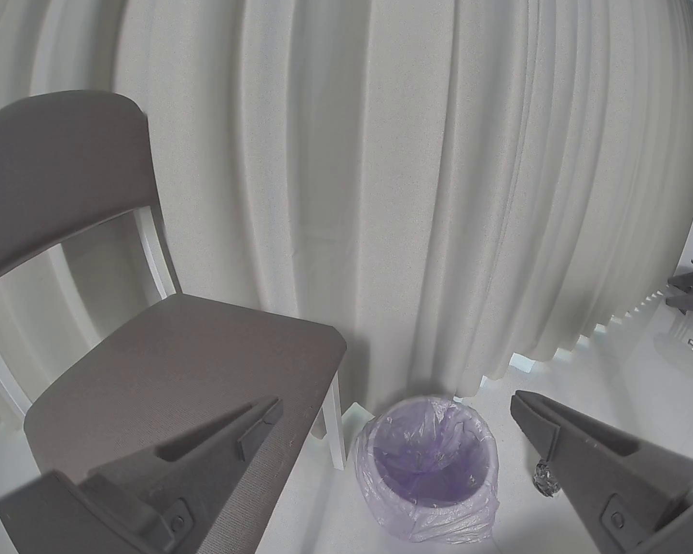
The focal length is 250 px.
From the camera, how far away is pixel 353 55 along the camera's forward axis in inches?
12.11

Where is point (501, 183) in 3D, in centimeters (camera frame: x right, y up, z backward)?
(26.6, 16.8, -36.8)

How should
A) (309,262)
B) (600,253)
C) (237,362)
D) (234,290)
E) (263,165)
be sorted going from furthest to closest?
(600,253), (234,290), (309,262), (263,165), (237,362)

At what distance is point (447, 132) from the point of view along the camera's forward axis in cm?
34.5

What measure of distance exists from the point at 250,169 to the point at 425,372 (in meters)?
0.623

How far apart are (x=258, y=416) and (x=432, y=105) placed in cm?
41.4

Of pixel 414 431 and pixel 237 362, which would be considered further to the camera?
pixel 414 431

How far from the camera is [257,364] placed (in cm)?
29.8

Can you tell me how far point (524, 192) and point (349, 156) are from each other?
1.140ft

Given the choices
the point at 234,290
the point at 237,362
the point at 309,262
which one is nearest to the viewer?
the point at 237,362

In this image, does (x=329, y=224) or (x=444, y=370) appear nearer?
(x=329, y=224)

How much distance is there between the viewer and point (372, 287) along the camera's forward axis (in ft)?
1.641

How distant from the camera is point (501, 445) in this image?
0.539 m

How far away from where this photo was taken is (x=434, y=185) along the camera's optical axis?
1.179 feet

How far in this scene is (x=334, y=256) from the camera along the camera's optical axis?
0.442 metres

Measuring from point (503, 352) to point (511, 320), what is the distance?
126mm

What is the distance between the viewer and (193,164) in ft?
1.177

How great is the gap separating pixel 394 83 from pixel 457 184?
8.47 inches

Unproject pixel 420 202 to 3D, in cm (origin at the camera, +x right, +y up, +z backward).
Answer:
(11.7, 12.2, -38.3)

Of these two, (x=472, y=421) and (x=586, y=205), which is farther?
(x=586, y=205)

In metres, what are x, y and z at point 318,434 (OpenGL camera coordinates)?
(-0.084, -0.405, -0.587)

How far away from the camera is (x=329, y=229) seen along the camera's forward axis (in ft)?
1.338

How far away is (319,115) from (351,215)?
0.587ft
